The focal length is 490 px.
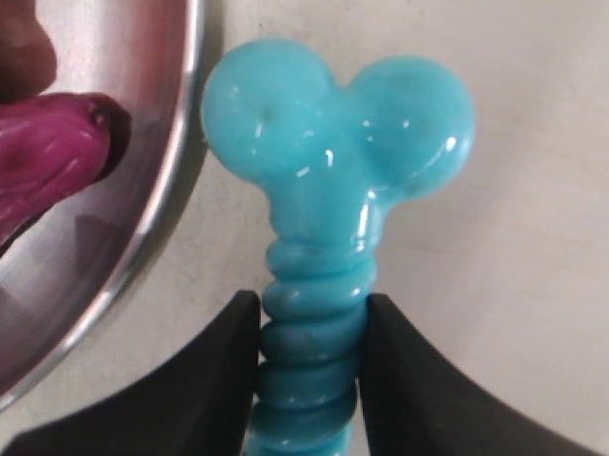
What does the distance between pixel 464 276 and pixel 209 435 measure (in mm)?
99

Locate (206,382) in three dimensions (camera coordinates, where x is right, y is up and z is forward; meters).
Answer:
(-0.015, -0.023, 0.076)

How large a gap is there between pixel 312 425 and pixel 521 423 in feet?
0.152

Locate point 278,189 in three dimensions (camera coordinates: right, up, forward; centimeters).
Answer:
(-0.5, 0.8, 10.2)

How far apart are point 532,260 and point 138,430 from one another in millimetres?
120

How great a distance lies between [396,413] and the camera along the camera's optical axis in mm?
83

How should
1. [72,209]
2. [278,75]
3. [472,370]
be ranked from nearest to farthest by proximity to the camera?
[278,75] → [72,209] → [472,370]

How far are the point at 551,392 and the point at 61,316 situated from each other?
0.470 feet

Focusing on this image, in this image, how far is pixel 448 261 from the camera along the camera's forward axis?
0.141 metres

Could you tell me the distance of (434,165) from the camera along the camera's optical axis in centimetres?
9.9

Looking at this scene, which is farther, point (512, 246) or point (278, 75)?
point (512, 246)

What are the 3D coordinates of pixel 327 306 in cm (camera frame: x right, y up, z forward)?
(0.5, -1.6, 10.2)

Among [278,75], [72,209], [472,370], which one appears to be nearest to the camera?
[278,75]

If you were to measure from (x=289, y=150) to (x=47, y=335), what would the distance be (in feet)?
0.261

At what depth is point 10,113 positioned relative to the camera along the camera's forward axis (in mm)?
100

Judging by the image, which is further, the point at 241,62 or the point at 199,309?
the point at 199,309

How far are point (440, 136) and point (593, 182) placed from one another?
0.222ft

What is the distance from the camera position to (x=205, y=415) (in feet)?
0.214

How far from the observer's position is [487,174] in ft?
0.445

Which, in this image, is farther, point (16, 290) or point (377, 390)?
point (16, 290)

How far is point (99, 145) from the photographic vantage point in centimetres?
10.8

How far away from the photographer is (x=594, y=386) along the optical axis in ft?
0.512

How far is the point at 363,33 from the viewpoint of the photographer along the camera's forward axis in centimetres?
12.3
